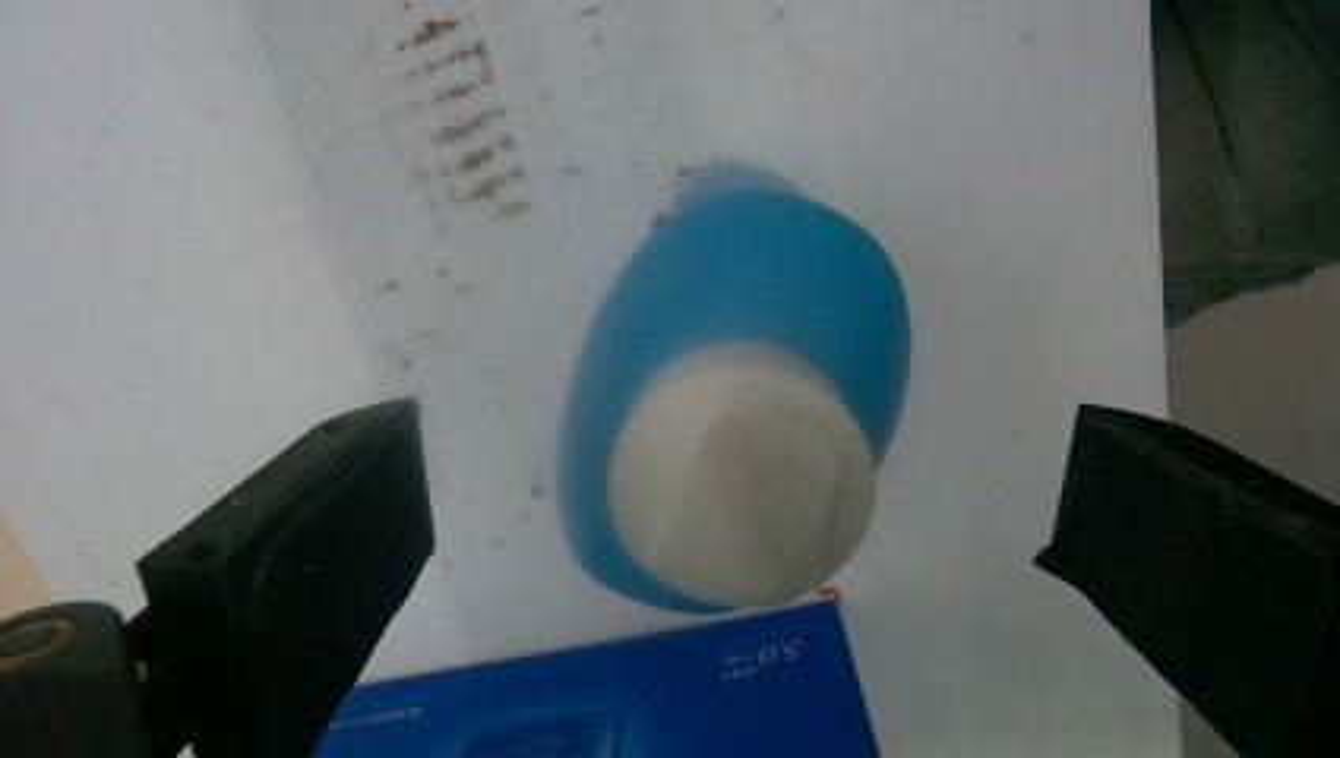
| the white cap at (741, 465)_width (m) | 0.032 |
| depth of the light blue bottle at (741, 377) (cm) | 8.1 |
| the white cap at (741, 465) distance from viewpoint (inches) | 3.1 |
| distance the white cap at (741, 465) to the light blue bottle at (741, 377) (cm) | 1.0 |
